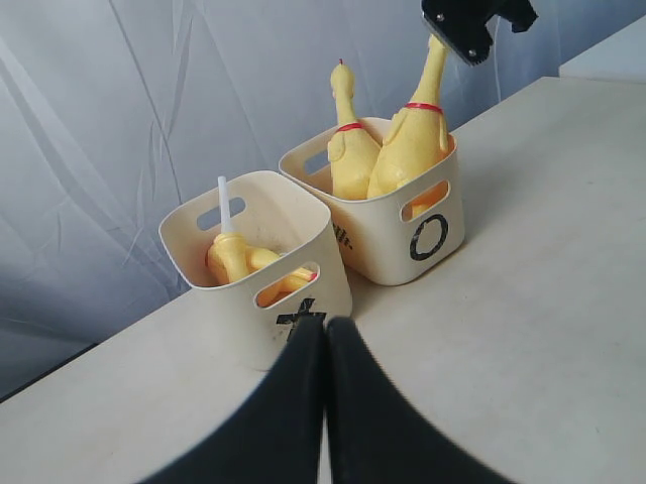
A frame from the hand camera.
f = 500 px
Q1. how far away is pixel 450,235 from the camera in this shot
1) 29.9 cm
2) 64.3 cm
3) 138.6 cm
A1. 2

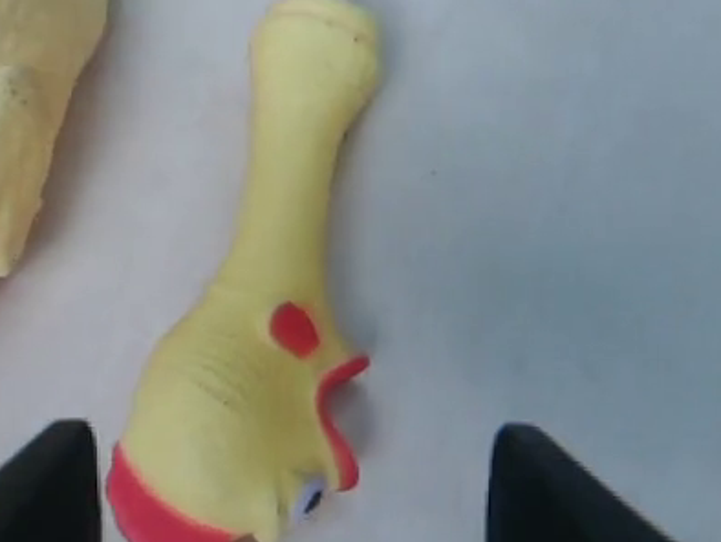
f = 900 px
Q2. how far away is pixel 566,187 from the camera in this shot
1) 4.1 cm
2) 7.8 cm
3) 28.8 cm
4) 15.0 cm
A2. 3

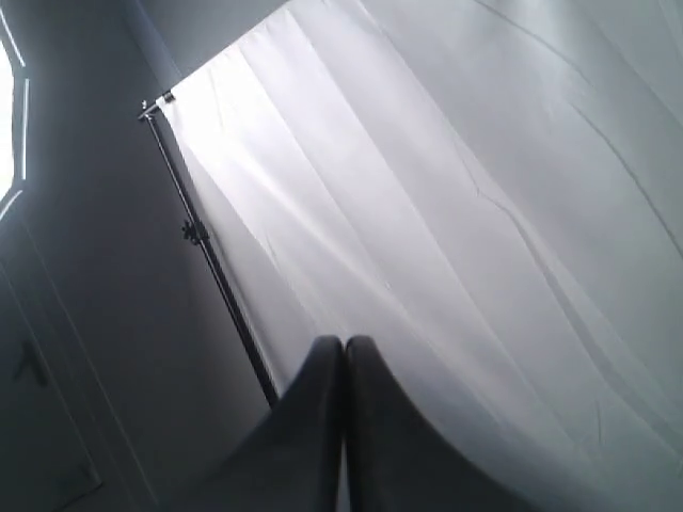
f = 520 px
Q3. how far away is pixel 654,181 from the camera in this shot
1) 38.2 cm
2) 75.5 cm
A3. 2

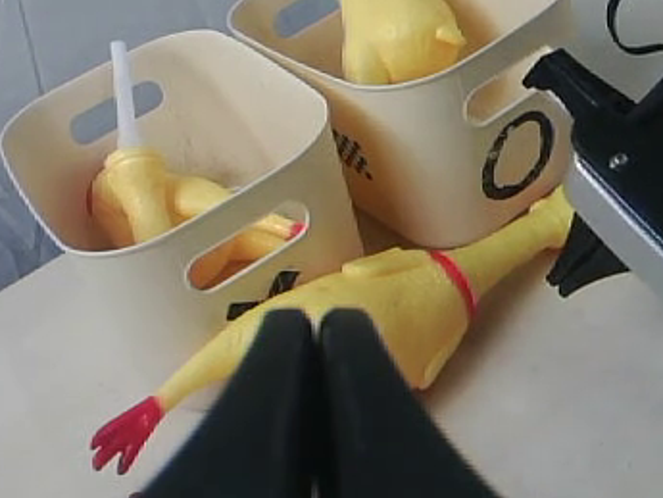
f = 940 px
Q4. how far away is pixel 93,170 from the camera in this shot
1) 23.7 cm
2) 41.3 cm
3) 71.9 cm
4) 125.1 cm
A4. 3

